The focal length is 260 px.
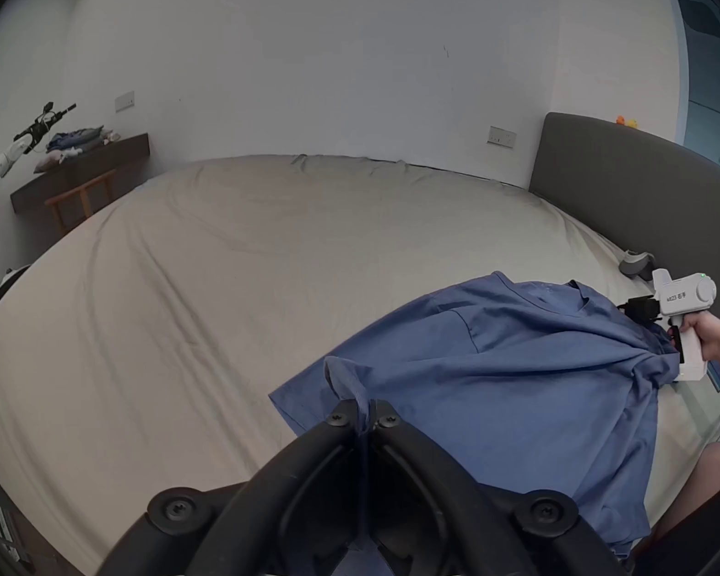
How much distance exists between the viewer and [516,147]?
1.156 metres

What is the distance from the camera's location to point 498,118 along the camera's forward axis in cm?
107.0

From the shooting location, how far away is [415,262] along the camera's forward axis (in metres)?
0.432

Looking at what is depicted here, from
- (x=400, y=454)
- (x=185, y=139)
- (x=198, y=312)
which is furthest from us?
(x=185, y=139)

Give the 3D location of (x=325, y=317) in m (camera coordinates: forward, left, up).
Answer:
(0.308, 0.042, -0.035)

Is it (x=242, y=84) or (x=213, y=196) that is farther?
(x=242, y=84)

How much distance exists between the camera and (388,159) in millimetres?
1230

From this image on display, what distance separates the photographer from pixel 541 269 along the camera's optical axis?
46.2 centimetres

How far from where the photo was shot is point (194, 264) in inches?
14.69

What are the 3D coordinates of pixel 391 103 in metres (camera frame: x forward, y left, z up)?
(1.055, -0.150, 0.895)

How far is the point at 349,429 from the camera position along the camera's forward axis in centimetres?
8.1

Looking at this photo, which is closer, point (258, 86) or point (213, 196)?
point (213, 196)

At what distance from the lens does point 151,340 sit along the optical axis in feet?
0.796

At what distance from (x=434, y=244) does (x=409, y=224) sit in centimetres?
9.4

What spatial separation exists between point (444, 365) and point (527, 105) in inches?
61.67

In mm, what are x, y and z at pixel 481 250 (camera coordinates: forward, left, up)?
(498, -252, 79)

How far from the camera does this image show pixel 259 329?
281 millimetres

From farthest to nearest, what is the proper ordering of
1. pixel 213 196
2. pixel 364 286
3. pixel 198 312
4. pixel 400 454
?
pixel 213 196 > pixel 364 286 > pixel 198 312 > pixel 400 454

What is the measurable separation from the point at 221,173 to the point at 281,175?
0.934ft

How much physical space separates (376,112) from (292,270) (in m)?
1.096

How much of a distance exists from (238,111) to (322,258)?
117.4cm

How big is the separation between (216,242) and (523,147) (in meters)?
1.568

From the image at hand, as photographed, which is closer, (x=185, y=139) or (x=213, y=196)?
(x=213, y=196)
